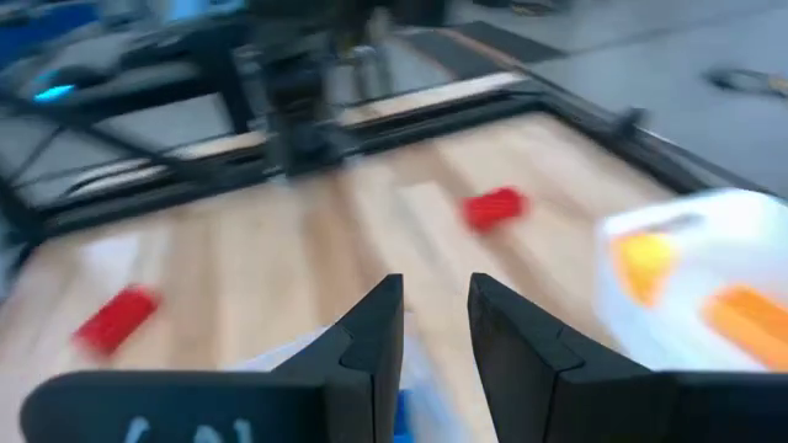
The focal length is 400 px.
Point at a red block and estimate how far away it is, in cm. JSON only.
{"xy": [132, 305], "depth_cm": 37.1}
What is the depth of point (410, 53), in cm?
366.7
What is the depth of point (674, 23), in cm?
348.6
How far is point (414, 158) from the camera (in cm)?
55.5
